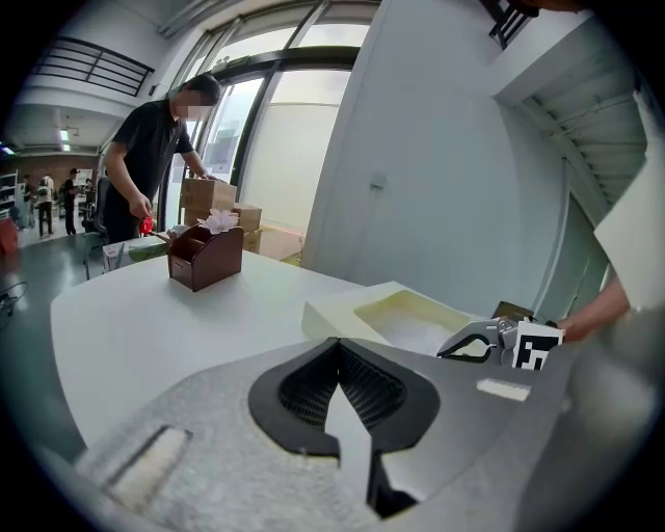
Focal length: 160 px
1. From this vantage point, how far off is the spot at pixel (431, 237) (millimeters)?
Looks like 925 mm.
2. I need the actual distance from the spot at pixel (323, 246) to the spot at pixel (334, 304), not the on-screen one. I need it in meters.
My estimate is 0.824 m.
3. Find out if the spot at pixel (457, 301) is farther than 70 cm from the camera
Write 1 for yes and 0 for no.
1
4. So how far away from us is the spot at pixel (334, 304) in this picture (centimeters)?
The depth is 25.0 cm.
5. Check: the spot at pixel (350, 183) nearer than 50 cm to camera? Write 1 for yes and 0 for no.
0
